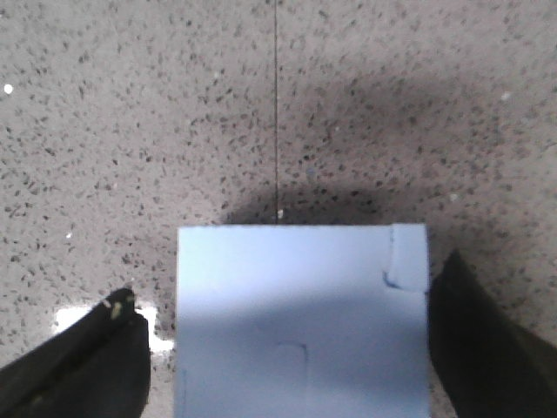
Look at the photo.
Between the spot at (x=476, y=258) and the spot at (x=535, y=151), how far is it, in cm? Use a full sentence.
The distance of the spot at (x=535, y=151) from the spot at (x=476, y=258) is about 5 centimetres.
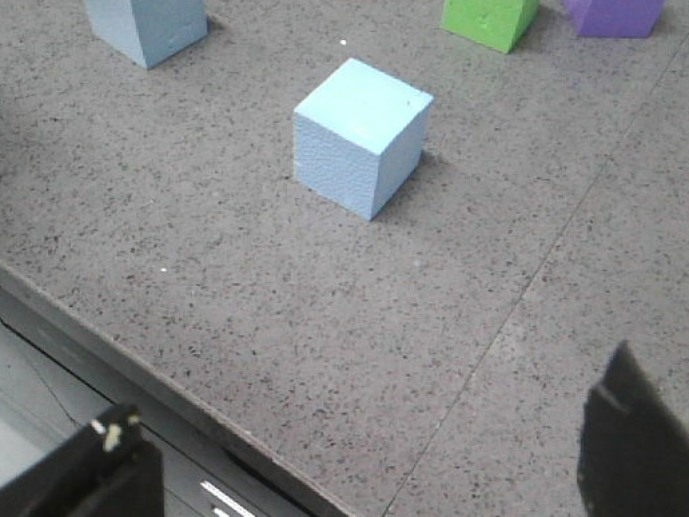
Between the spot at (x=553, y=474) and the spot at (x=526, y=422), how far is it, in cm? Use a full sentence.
The distance of the spot at (x=526, y=422) from the spot at (x=553, y=474) is about 3 centimetres.
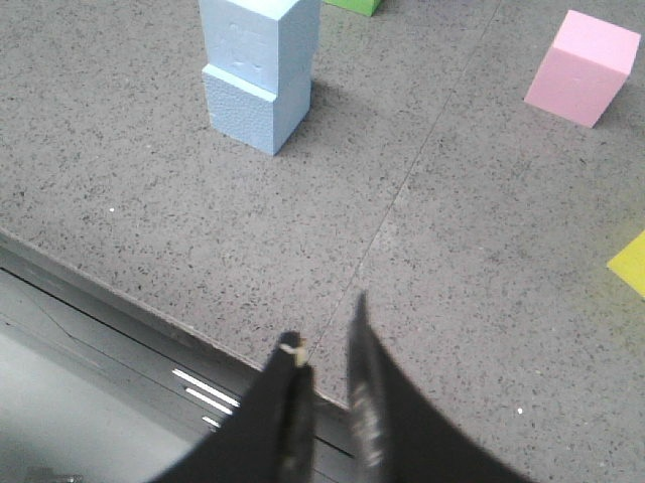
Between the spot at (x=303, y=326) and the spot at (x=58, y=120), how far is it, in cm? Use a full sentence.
The distance of the spot at (x=58, y=120) from the spot at (x=303, y=326) is about 26 centimetres.
